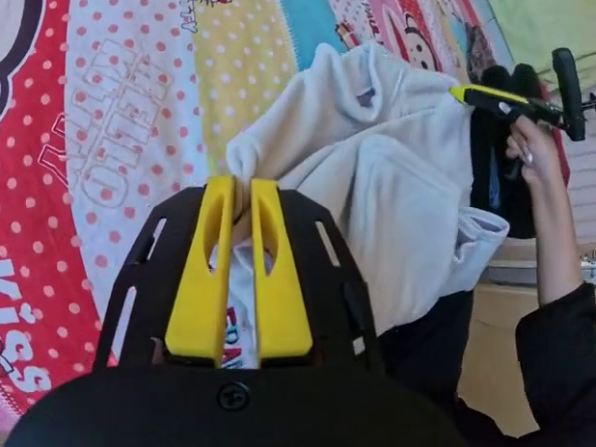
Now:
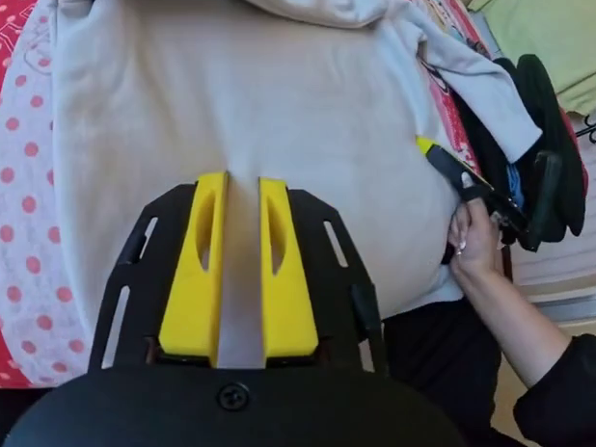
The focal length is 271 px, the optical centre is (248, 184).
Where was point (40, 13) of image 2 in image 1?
[76, 126]
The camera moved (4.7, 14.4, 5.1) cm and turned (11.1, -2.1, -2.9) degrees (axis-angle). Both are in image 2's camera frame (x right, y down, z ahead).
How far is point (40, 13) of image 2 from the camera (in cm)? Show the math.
Same point in image 1: (76, 126)
Lens distortion: too large to triangulate
Depth ~ 17.9 cm
